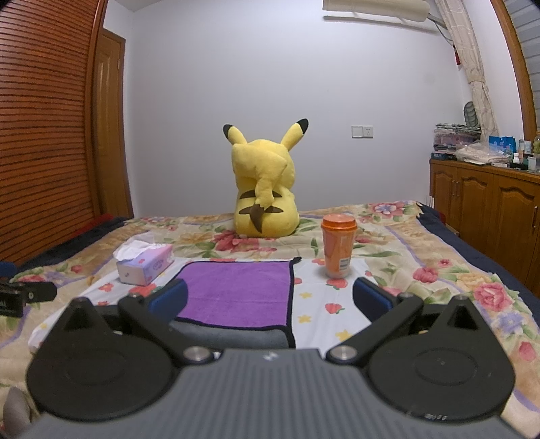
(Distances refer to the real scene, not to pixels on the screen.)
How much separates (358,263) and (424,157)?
1.568 meters

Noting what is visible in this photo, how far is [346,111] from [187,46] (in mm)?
1390

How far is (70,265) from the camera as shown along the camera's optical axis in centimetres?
59.0

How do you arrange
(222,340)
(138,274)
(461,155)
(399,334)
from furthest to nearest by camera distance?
(461,155), (138,274), (222,340), (399,334)

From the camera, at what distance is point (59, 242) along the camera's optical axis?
0.715m

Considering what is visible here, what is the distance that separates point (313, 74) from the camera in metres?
1.600

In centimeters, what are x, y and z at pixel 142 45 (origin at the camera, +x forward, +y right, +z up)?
(159.3, -115.8, 157.4)

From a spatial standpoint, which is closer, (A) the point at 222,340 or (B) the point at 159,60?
(A) the point at 222,340

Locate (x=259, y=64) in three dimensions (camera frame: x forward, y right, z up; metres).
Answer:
(1.608, -0.098, 1.175)

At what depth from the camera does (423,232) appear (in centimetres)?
80.2

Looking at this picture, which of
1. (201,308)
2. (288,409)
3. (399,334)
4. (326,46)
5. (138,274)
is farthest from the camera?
(326,46)

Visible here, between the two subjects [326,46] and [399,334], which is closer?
[399,334]

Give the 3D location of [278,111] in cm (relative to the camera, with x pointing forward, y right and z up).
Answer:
(170.1, 4.5, 79.6)

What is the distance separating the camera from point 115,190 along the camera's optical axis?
5.688ft

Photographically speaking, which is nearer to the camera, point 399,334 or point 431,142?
point 399,334

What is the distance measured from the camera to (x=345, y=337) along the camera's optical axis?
346mm

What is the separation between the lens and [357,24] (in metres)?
1.439

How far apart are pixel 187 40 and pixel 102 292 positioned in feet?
6.586

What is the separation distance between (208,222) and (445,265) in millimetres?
962

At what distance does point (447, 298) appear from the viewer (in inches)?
16.37

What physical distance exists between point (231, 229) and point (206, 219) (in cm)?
21.6

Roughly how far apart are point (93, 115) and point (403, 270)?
1347 mm

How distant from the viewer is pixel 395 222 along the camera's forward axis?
936 millimetres
